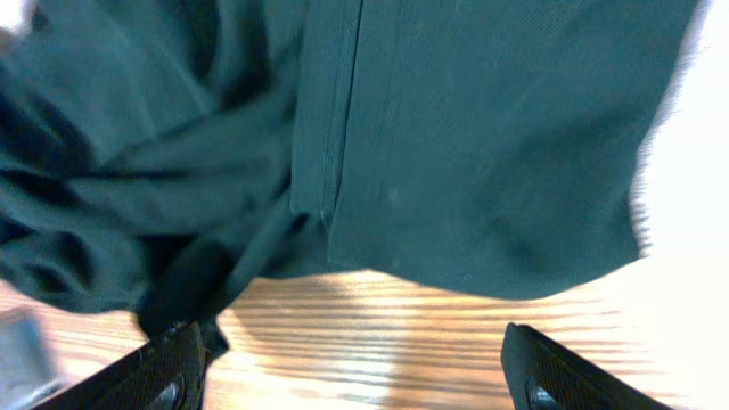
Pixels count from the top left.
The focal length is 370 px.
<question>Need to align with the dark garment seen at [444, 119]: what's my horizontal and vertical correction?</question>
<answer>right by 3.1 cm, up by 4.3 cm</answer>
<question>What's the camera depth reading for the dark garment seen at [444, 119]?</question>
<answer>13.7 cm</answer>
